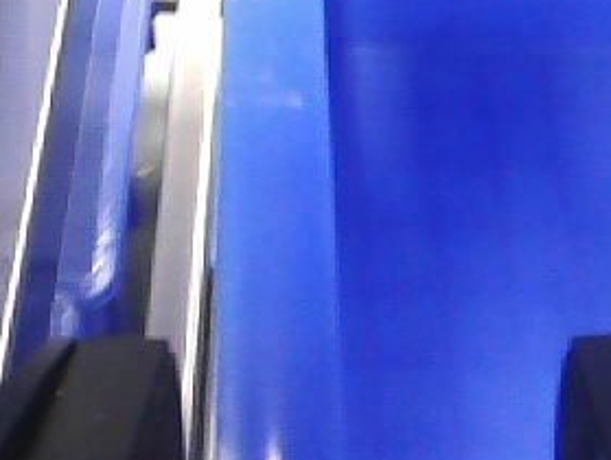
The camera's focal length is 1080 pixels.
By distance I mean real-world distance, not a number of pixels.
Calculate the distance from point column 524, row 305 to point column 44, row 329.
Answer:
5.4 in
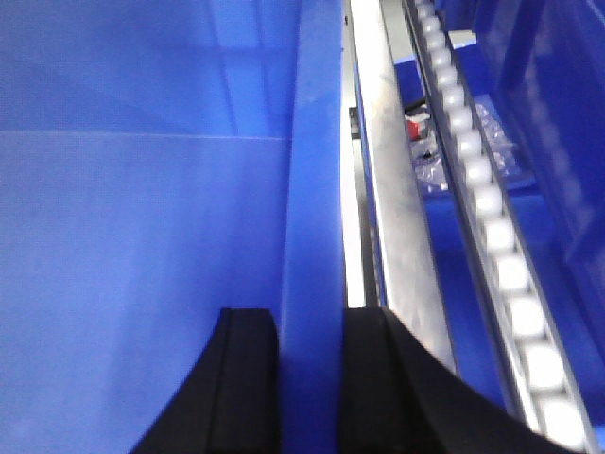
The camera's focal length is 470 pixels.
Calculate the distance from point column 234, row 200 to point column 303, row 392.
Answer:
8.8 in
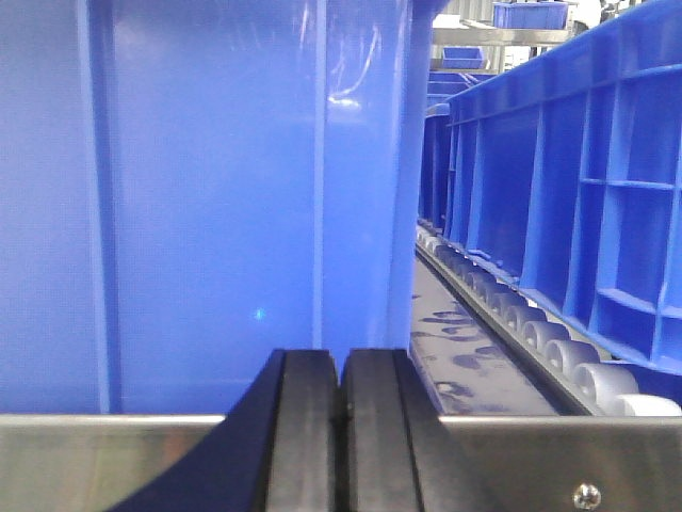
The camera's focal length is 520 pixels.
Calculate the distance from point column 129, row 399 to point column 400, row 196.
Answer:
5.1 in
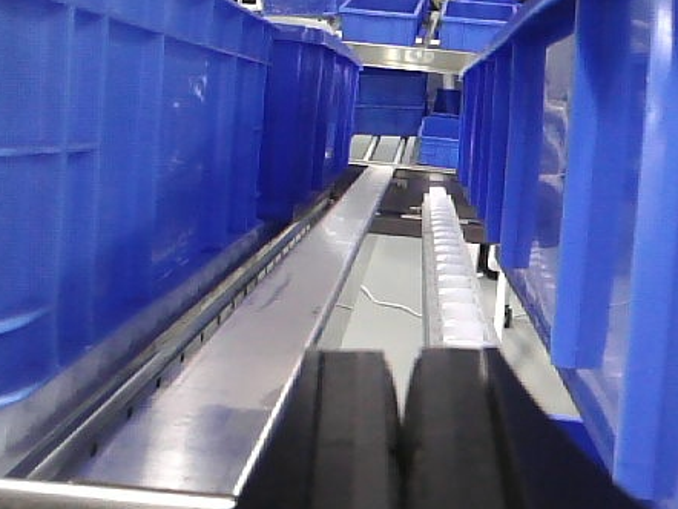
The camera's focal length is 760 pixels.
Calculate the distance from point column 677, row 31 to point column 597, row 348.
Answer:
5.2 in
